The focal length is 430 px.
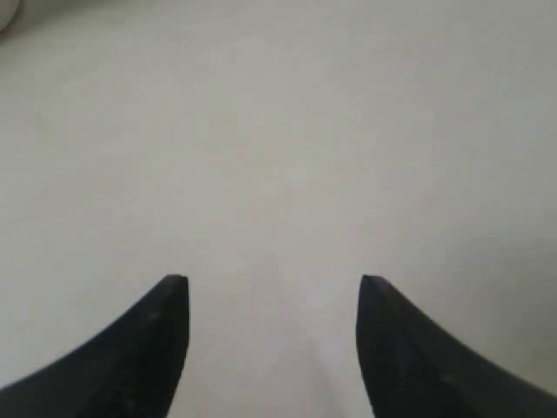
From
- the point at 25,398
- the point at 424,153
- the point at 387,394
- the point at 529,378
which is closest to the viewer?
the point at 25,398

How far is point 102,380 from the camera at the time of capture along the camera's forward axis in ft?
0.223

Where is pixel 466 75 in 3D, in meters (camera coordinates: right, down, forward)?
(0.122, -0.074, 0.279)

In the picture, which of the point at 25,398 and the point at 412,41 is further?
the point at 412,41

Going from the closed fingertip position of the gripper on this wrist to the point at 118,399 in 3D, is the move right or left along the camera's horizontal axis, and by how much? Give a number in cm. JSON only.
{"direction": "left", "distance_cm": 2.5}

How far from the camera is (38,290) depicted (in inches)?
8.95

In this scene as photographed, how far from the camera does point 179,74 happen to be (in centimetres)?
29.1

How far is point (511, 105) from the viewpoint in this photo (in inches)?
10.48

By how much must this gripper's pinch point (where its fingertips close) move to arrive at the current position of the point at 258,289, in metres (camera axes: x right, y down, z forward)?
(-0.009, 0.019, 0.101)

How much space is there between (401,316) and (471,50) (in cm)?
25.1

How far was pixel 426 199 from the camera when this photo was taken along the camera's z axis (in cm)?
24.0

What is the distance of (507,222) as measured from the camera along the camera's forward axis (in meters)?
0.232

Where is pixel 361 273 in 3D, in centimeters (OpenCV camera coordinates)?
(4.4, 4.3, 22.3)

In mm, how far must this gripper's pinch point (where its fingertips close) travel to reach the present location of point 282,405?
101

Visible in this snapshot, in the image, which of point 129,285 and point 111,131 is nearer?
point 129,285

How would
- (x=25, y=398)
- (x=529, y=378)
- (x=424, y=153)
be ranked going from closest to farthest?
(x=25, y=398) < (x=529, y=378) < (x=424, y=153)

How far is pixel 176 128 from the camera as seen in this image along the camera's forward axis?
10.66 inches

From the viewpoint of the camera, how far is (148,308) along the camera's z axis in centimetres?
9.4

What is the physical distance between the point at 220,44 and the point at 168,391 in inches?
9.90

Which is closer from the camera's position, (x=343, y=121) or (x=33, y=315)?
(x=33, y=315)

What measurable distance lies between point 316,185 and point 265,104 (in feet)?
0.218

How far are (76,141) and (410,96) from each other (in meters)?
0.212

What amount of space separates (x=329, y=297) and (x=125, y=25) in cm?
24.2

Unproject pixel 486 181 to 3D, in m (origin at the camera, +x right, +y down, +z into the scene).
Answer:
(0.118, -0.005, 0.243)

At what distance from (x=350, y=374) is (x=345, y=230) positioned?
72mm

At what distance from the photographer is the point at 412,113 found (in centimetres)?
26.7

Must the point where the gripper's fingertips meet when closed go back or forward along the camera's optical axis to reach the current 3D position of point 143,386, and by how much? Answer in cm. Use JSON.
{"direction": "back", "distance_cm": 3.8}
